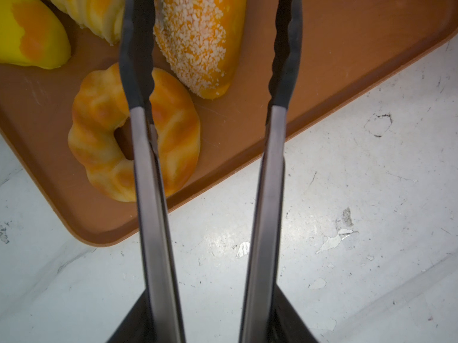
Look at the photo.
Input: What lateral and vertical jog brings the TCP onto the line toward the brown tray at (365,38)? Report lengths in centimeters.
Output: 13.0 centimeters to the right, then 10.8 centimeters up
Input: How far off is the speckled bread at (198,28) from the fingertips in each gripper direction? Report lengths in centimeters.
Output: 0.8 centimeters to the left, then 10.8 centimeters up, then 8.8 centimeters forward
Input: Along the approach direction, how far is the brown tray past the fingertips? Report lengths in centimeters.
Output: 13.3 centimeters
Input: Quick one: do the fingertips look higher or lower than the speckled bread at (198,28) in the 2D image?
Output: lower
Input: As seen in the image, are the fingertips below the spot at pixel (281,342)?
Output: no
